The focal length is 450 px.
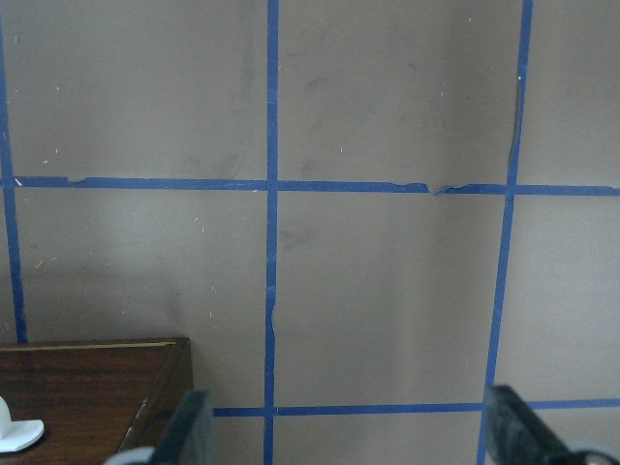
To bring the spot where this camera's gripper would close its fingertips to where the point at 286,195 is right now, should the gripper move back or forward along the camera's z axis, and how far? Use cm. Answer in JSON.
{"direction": "forward", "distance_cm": 27.5}

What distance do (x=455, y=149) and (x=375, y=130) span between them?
0.269 ft

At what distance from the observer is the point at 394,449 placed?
49.6 centimetres

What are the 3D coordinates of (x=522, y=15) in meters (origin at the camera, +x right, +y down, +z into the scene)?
(0.197, -0.204, 0.418)

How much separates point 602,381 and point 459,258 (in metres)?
0.226

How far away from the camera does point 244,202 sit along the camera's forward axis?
0.434 m

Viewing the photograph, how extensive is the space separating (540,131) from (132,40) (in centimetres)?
39.2

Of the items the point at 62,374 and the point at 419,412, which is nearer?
the point at 62,374

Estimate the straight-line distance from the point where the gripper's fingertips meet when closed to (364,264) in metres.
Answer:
0.297

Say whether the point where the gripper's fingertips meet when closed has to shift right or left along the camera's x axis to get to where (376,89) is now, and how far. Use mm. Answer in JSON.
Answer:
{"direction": "right", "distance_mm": 49}

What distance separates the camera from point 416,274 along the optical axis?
1.508 feet

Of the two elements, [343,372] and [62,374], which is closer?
[62,374]

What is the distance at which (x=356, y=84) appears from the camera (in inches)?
16.53

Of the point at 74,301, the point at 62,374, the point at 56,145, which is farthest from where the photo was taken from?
the point at 74,301

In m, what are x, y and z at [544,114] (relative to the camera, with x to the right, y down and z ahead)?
(0.228, -0.116, 0.437)

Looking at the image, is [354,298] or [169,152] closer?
[169,152]

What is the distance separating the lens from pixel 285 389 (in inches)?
18.63

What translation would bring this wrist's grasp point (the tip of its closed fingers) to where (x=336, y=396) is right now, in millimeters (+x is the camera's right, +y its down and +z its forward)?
(15, 115, 319)

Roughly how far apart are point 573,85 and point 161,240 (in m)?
0.426

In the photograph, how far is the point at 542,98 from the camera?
43.4cm

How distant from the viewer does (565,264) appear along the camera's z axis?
0.469 metres

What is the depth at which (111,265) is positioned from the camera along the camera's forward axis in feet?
1.432

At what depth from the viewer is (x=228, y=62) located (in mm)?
408

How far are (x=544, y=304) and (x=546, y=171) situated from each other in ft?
0.460

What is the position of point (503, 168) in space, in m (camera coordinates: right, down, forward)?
(0.190, -0.065, 0.445)

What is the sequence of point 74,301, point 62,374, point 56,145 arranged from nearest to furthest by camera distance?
1. point 62,374
2. point 56,145
3. point 74,301

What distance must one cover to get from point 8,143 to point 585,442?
2.232 ft
